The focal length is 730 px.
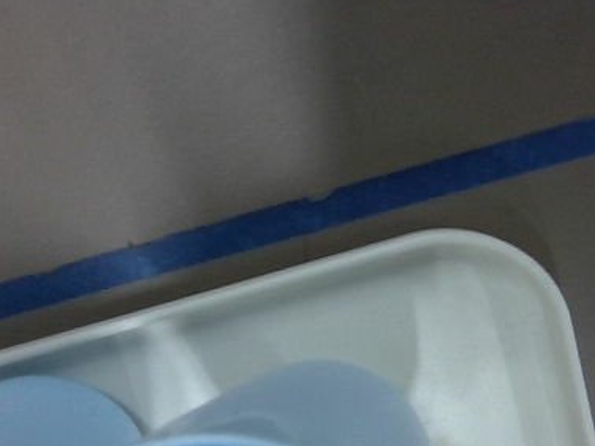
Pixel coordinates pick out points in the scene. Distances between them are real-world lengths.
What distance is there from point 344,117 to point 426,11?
0.033m

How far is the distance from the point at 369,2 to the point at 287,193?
5.3 centimetres

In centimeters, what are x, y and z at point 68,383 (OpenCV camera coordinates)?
(-6.4, 4.5, 21.1)

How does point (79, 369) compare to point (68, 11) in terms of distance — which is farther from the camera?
point (79, 369)

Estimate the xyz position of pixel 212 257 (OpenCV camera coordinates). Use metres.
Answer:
(-0.023, 0.009, 0.204)

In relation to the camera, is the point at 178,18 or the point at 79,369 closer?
the point at 178,18

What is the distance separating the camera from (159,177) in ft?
0.655

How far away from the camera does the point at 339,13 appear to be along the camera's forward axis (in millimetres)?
185

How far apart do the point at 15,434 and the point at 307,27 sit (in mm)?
120

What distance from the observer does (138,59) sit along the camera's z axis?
0.192 metres

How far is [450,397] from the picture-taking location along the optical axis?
0.205 metres

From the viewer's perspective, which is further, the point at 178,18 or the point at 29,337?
the point at 29,337

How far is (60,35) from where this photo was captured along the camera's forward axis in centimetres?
19.2

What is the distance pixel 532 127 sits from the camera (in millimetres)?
188

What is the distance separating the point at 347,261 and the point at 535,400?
0.229ft

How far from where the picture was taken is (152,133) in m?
0.197

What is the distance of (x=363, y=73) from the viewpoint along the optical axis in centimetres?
18.8

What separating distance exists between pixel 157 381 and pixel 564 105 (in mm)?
134

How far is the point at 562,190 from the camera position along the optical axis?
191 millimetres

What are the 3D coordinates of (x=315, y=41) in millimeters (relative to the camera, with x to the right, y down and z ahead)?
(5, -45, 187)

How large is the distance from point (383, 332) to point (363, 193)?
3.9 centimetres
